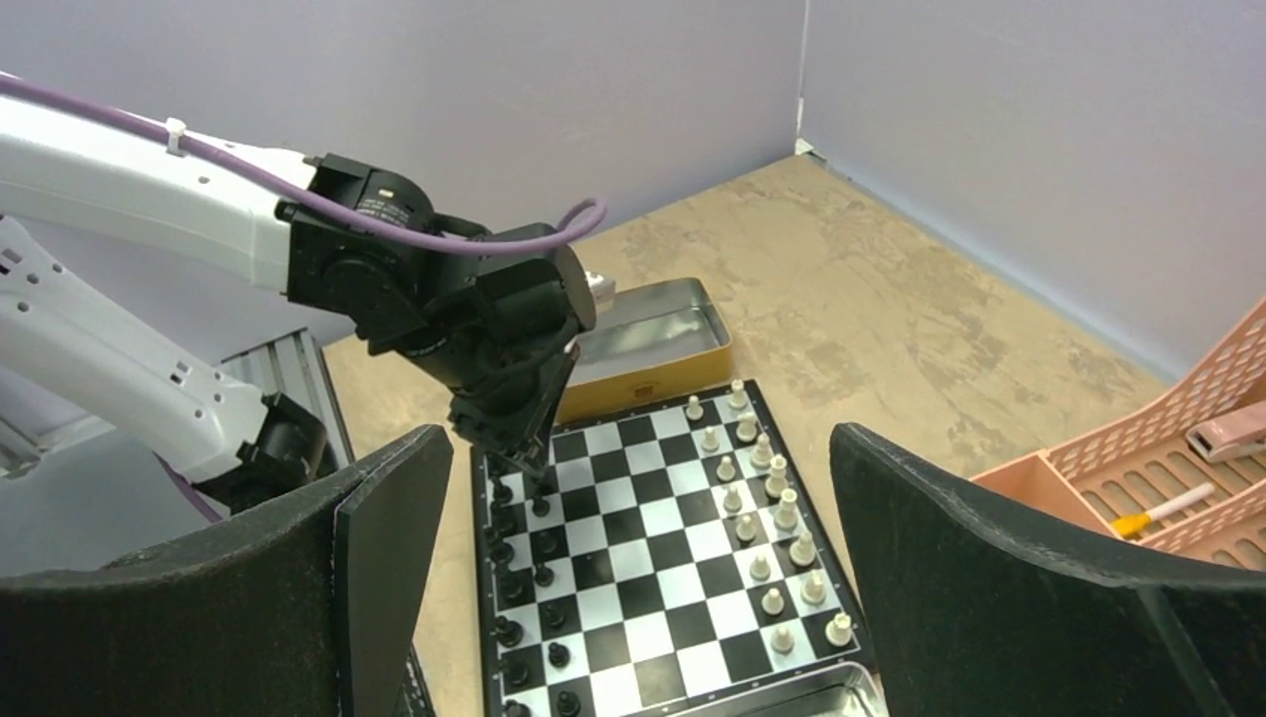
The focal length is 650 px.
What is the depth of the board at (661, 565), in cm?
51.7
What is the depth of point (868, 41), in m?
0.785
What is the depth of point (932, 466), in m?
0.111
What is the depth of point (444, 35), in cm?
65.3
